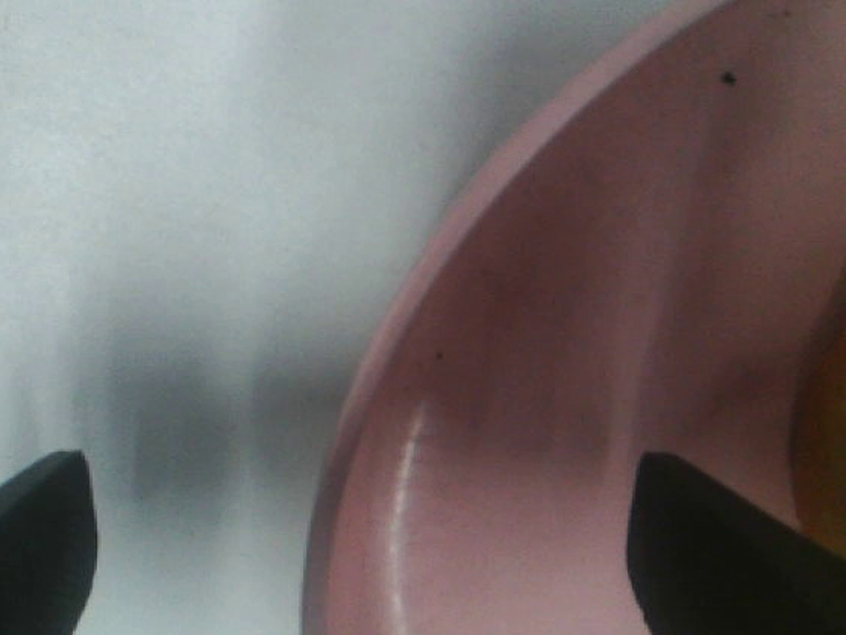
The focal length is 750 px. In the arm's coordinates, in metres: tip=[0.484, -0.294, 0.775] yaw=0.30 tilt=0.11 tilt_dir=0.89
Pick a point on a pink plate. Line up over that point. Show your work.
Pink plate: pixel (558, 432)
Going straight down, the gripper lands at: (355, 473)
Gap right in the picture ≈ 0.036 m
Gap up in the picture ≈ 0.006 m
Picture right, in the arm's axes = (cos(yaw), sin(yaw)) = (cos(0.30), sin(0.30)) = (0.955, 0.296)
Picture up, in the arm's axes = (-sin(yaw), cos(yaw)) = (-0.296, 0.955)
Move = gap right × picture right + gap up × picture up = 0.036 × (0.955, 0.296) + 0.006 × (-0.296, 0.955) = (0.033, 0.016) m
Goal = tip + move = (0.484, -0.294) + (0.033, 0.016) = (0.517, -0.278) m
Length of the move = √(0.033² + 0.016²) = 0.037 m
Lined up before moving (within 0.02 m)? 0.037 ≥ 0.02, so no
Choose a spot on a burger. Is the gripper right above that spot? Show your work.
Burger: pixel (830, 432)
Going straight down, the gripper lands at: (355, 473)
Gap right in the picture ≈ 0.075 m
Gap up in the picture ≈ 0.010 m
Picture right, in the arm's axes = (cos(yaw), sin(yaw)) = (cos(0.30), sin(0.30)) = (0.955, 0.296)
Picture up, in the arm's axes = (-sin(yaw), cos(yaw)) = (-0.296, 0.955)
Move = gap right × picture right + gap up × picture up = 0.075 × (0.955, 0.296) + 0.010 × (-0.296, 0.955) = (0.069, 0.032) m
Goal = tip + move = (0.484, -0.294) + (0.069, 0.032) = (0.553, -0.262) m
Length of the move = √(0.069² + 0.032²) = 0.076 m
Lined up (within 0.02 m)? 0.076 ≥ 0.02, so no
